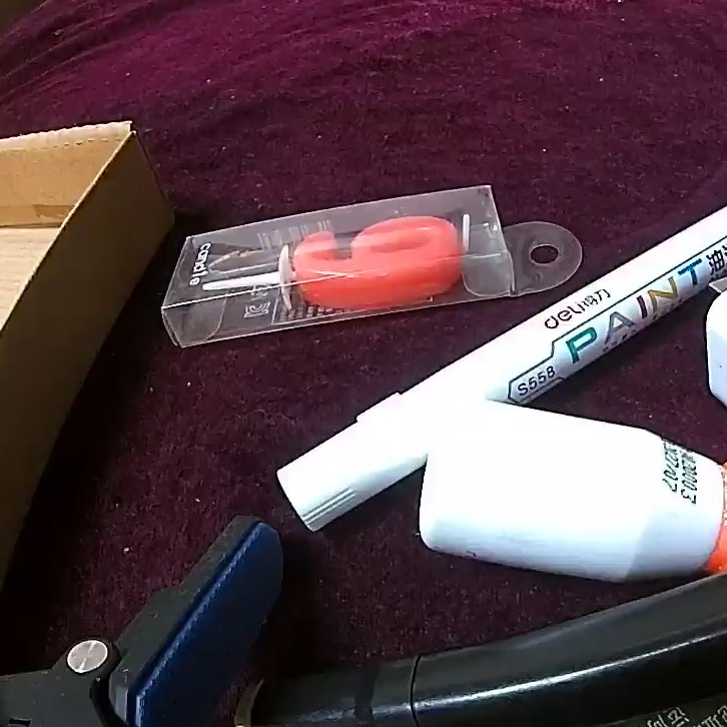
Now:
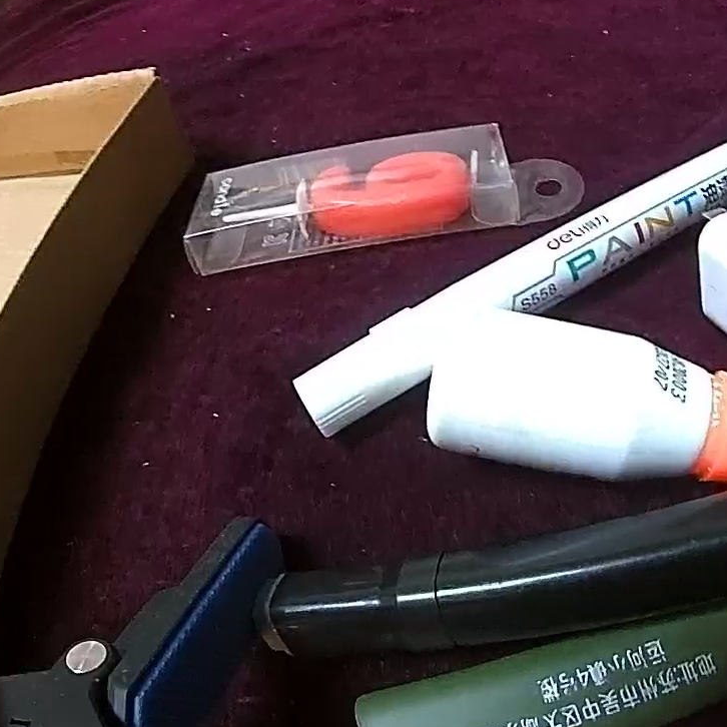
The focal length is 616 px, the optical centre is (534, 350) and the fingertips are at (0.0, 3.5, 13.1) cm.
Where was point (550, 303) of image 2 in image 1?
[549, 385]
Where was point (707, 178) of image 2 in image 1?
[713, 244]
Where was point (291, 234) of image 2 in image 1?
[274, 304]
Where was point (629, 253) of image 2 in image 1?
[632, 329]
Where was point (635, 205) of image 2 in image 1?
[637, 277]
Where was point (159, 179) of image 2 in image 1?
[138, 239]
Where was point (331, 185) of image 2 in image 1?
[315, 252]
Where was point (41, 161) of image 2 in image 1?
[20, 213]
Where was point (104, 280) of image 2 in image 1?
[82, 349]
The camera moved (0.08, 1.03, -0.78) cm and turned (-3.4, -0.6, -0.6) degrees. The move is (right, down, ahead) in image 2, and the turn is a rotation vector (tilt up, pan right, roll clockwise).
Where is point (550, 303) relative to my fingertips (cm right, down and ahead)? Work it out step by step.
Match in image 1: (549, 385)
Lens distortion: small
Without the rotation = (549, 385) rotated by (3.4, 0.6, 0.6) degrees = (555, 349)
Disparity in y = 349 - 303 = 46 px
Pixels from centre = 349 - 350 = -1 px
Depth = (focal length × move down - pixels from centre × move ahead) / disparity = (616 × 1.03 - (-1) × (-0.78)) / 46 = (634.48 - 0.78) / 46 = 633.7 / 46 = 13.8 cm
Right of the camera = (x - centre x) × depth / focal length = (550 - 534) × 13.8 / 616 = 0.4 cm
Down from the camera = (y - centre y) × depth / focal length = (303 - 350) × 13.8 / 616 = -1.1 cm
From the fingertips = (right, down, depth) - fingertips = (0.4, -1.1, 13.8) - (0.0, 3.5, 13.1) = (0.4, -4.6, 0.7) cm
Between the fingers? no
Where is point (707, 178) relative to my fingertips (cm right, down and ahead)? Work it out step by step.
Match in image 1: (713, 244)
Lens distortion: too large to triangulate
Depth ≈ 15.0 cm
Right of the camera ≈ 4.4 cm
Down from the camera ≈ -4.4 cm
From the fingertips = (right, down, depth) - fingertips = (4.4, -4.4, 15.0) - (0.0, 3.5, 13.1) = (4.4, -7.9, 1.9) cm
Between the fingers? no
